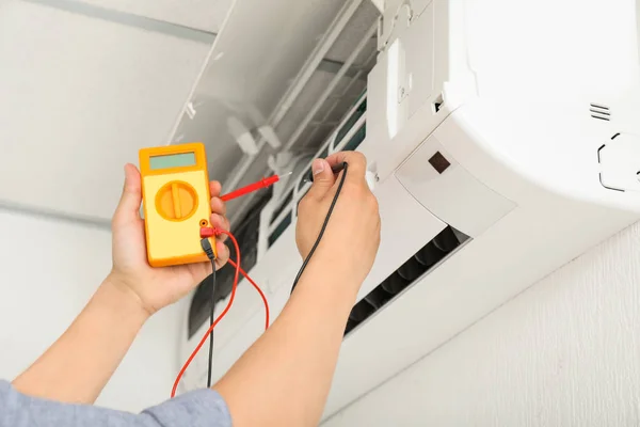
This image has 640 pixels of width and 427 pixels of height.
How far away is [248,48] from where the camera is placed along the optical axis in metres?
1.13

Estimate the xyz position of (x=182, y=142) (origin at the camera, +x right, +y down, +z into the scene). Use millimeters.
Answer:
(-243, -126, 1322)

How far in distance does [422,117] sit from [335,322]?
262 mm

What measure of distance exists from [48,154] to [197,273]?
820 mm

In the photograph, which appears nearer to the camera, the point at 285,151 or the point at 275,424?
the point at 275,424

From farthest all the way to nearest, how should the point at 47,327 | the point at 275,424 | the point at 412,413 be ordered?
the point at 47,327 → the point at 412,413 → the point at 275,424

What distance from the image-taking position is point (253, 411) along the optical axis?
542 millimetres

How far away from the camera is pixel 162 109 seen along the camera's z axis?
1.47 meters

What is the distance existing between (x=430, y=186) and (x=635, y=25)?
12.5 inches

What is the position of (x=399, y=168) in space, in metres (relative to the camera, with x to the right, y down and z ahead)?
(0.09, -0.05, 0.85)

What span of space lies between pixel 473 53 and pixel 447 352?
0.48 m

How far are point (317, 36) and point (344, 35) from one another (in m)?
0.06

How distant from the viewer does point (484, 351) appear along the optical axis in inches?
39.4

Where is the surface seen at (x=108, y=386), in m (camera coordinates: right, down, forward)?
(-0.46, 0.38, 1.63)

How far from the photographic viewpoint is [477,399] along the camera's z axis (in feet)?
3.24

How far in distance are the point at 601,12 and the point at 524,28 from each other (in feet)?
0.39

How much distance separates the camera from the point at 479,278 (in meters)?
0.92

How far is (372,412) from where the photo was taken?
48.2 inches

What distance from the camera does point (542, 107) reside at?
78 centimetres

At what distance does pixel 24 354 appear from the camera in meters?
1.57

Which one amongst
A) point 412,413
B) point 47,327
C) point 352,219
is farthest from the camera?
point 47,327

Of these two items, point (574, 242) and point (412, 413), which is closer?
point (574, 242)
